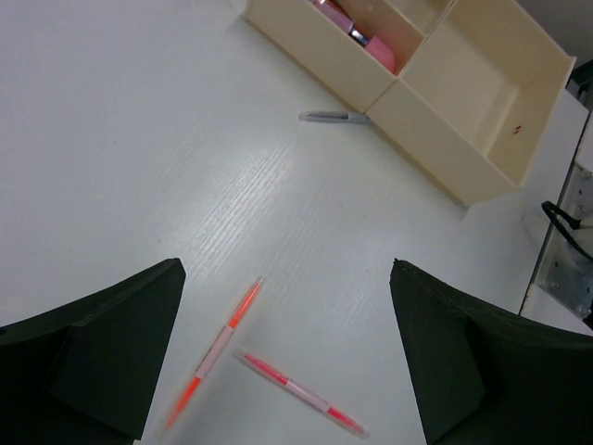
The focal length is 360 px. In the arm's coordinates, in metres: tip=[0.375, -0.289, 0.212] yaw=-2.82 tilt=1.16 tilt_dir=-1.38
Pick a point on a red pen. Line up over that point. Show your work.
Red pen: pixel (256, 363)
Spot straight below the gripper: (231, 298)
Gap right in the picture ~ 0.025 m
Gap up in the picture ~ -0.058 m
Picture right, in the arm's axes = (cos(yaw), sin(yaw)) = (cos(-2.82), sin(-2.82)) = (-0.949, -0.316)
Picture up, in the arm's axes = (-sin(yaw), cos(yaw)) = (0.316, -0.949)
Move = gap right * picture right + gap up * picture up = 0.025 * (-0.949, -0.316) + (-0.058) * (0.316, -0.949) = (-0.042, 0.047) m
New position = tip + move = (0.375, -0.289) + (-0.042, 0.047) = (0.333, -0.242) m
Distance to move = sqrt((-0.042)**2 + 0.047**2) = 0.063 m
Lined up before moving (within 0.02 m)? 0.063 >= 0.02, so no
